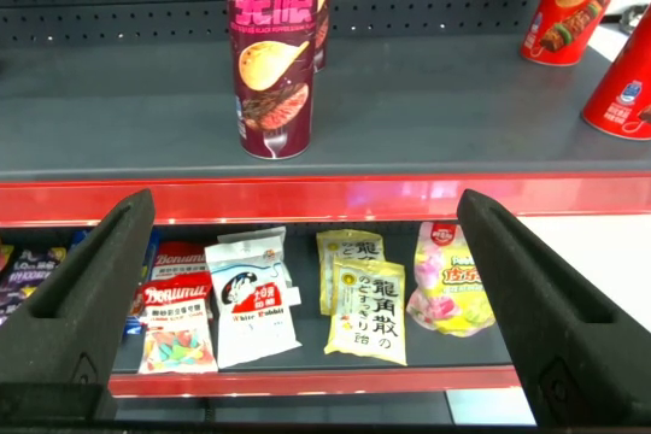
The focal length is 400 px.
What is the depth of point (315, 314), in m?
0.707
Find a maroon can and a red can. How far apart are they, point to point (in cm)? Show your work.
Maroon can: at (270, 23), depth ≈ 26.5 cm
Red can: at (566, 22), depth ≈ 44.3 cm
Difference across the image ≈ 34.2 cm
Depth difference = 44.3 − 26.5 = 17.8 cm
Straight-line distance = √(difference across the image² + depth difference²) = √(34.2² + 17.8²) = 38.6 cm
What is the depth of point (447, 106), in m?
0.408
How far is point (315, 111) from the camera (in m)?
0.400
